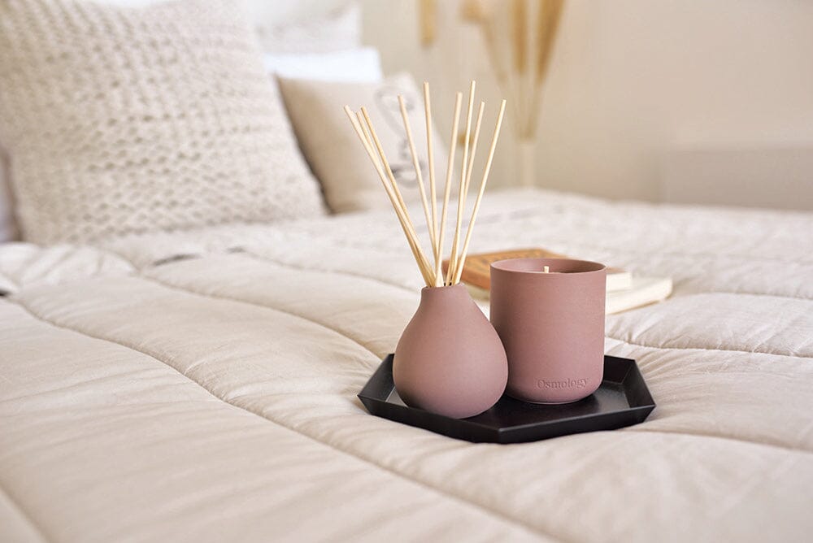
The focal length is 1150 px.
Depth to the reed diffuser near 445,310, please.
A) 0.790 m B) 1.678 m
A
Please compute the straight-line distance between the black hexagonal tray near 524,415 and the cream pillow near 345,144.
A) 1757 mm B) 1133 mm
B
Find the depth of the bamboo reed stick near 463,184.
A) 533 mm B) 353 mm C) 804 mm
C
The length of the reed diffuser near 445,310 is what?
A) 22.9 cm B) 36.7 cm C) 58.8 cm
A
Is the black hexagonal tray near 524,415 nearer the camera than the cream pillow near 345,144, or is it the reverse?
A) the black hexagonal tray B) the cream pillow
A
